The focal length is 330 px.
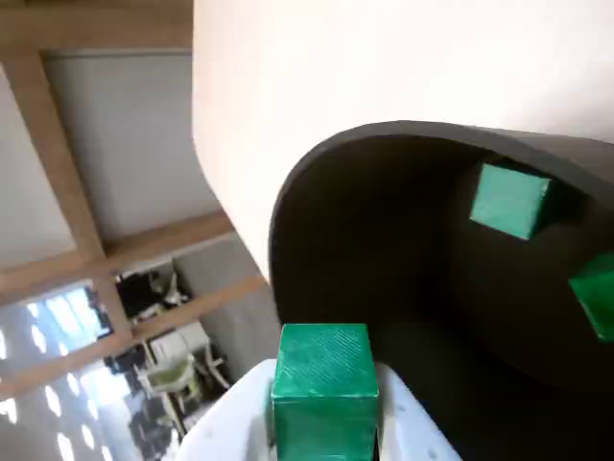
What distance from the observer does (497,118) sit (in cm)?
14.5

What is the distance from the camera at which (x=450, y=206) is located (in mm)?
181

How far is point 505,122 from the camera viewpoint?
0.143 meters
